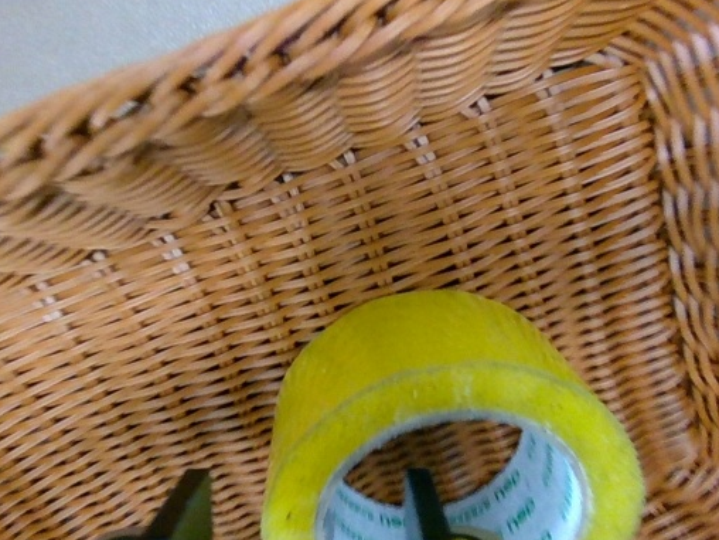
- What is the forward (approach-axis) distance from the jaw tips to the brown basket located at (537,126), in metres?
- roughly 0.016 meters
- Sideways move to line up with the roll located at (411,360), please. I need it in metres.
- right 0.029 meters
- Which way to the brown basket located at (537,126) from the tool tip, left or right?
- right
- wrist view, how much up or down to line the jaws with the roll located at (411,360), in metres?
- up 0.045 meters
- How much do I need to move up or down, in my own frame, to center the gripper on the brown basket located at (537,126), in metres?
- up 0.112 meters
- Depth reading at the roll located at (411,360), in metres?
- roughly 0.145 meters
